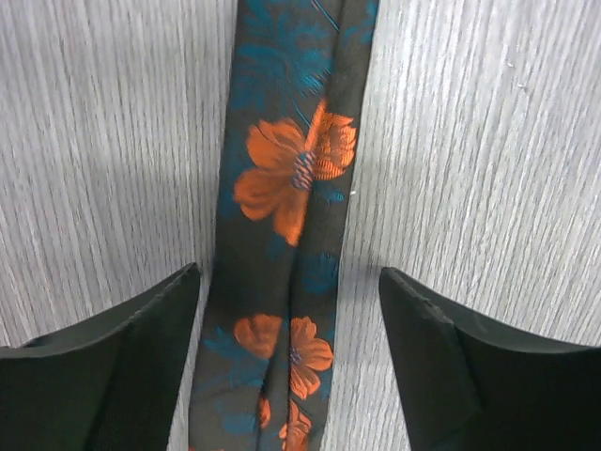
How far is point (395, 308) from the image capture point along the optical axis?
0.13m

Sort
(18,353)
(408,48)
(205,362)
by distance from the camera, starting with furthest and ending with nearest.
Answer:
(205,362), (408,48), (18,353)

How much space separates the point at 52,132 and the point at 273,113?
0.08 m

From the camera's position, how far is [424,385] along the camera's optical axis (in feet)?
0.33

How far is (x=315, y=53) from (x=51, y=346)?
0.10 meters

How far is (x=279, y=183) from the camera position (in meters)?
0.12

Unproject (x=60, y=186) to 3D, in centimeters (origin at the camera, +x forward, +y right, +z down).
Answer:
(13.9, -9.1, -1.6)

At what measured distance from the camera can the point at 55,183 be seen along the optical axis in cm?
13.8

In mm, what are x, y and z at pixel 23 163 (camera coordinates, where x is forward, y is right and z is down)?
(135, -103, -24)

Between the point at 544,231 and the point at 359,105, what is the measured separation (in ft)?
0.31

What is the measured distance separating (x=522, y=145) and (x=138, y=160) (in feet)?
0.47

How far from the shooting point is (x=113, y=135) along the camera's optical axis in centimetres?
13.2

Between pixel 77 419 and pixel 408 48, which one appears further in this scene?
pixel 408 48

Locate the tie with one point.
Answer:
(291, 178)

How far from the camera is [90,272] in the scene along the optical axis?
0.15m

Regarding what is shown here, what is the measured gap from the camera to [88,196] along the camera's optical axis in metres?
0.14

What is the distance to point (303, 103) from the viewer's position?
0.12 m

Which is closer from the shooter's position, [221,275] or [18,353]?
[18,353]
